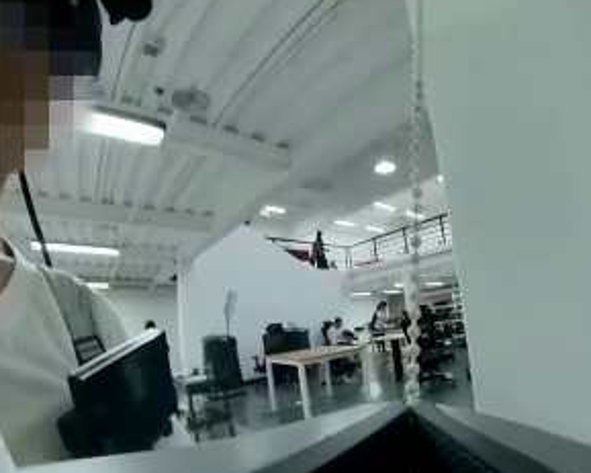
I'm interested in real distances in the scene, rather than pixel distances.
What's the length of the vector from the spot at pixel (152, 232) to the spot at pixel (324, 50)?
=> ~10.7 ft
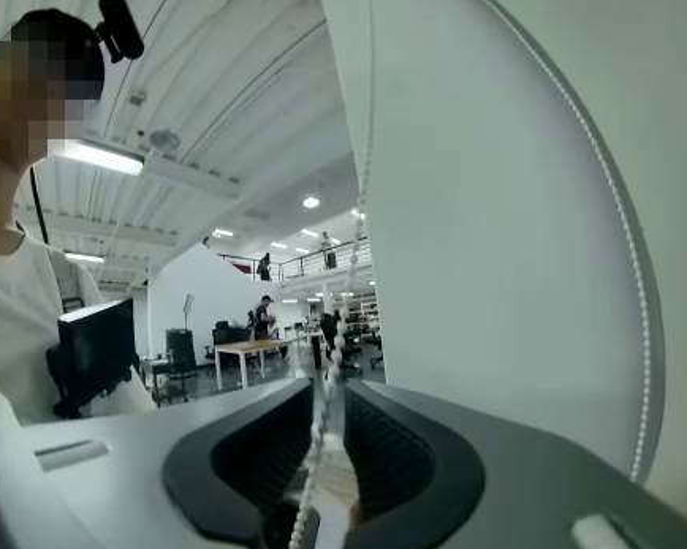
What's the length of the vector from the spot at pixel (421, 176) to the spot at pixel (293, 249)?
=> ~13.4 ft
